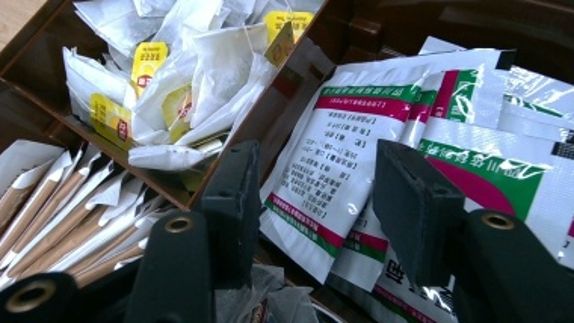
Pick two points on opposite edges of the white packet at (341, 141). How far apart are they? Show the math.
True size ≈ 8.1 cm
Edge pixels: (284, 250), (379, 71)
Size in the image = √((379 − 284)² + (250 − 71)²) = 203 px
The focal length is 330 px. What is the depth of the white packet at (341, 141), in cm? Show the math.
Distance from the camera = focal length × true size / size in the image = 330 × 8.1 / 203 = 13.2 cm
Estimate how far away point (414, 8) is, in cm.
14.3
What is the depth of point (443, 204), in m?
0.065
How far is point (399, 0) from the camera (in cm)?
14.4
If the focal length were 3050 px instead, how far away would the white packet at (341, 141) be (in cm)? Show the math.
Distance from the camera = focal length × true size / size in the image = 3050 × 8.1 / 203 = 121.7 cm
